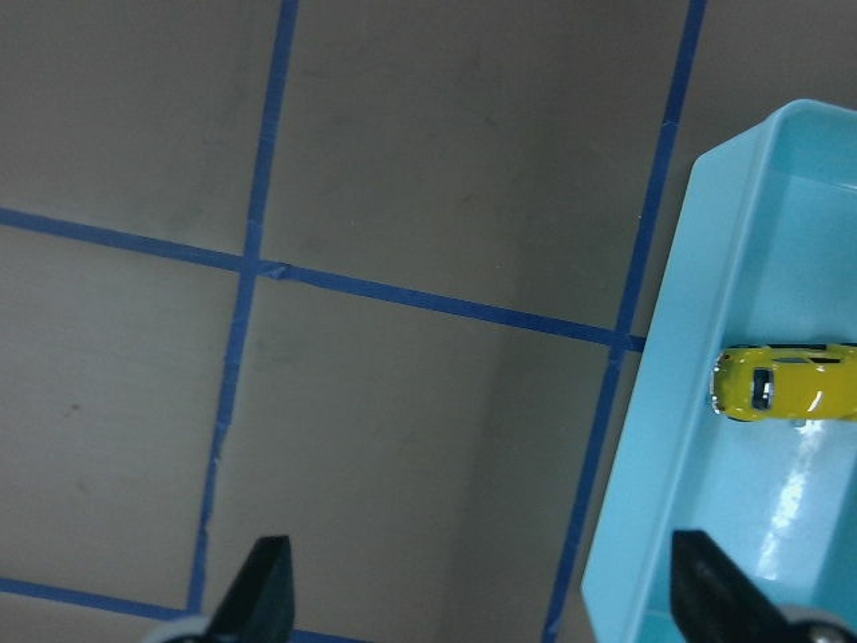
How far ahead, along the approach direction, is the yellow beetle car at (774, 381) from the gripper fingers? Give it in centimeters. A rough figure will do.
21

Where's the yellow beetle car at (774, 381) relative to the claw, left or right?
right

